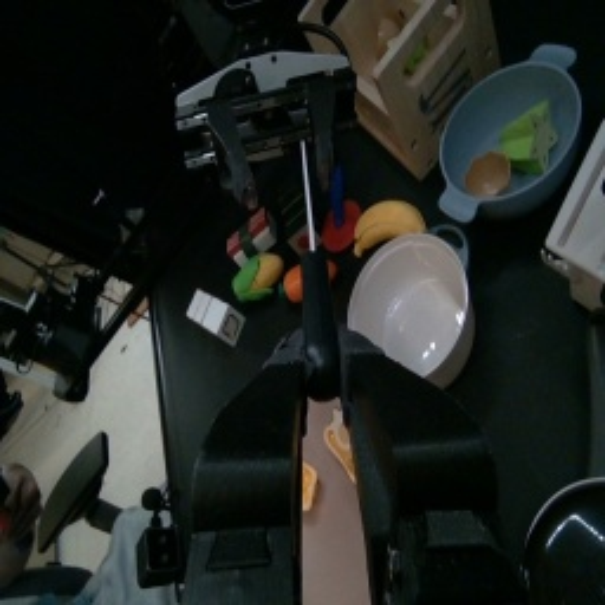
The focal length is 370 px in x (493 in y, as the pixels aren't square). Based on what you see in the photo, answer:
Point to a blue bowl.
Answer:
(509, 131)

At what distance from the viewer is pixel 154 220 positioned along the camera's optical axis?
0.851 meters

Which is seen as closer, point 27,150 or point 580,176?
point 580,176

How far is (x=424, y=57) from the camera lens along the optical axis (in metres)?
0.396

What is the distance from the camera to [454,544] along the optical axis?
6.8 centimetres

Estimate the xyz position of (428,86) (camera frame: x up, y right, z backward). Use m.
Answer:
(0.177, 0.137, -0.406)

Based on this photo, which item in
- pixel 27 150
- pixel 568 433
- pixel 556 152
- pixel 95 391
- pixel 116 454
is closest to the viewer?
pixel 568 433

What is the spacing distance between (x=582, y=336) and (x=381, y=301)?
0.181 meters

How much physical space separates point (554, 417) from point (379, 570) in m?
0.277

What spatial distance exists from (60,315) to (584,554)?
2.795ft

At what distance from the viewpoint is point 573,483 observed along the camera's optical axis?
0.925 ft

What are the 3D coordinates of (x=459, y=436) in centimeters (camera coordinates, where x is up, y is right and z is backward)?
(-2.1, 3.1, -7.5)

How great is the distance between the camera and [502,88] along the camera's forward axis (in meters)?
0.390

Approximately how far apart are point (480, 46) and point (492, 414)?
0.985ft

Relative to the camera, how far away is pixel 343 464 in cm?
38.6

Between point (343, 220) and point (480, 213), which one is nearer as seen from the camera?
point (480, 213)

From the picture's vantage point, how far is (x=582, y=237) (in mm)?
235

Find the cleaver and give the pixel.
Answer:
(308, 261)

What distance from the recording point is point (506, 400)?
0.328 m
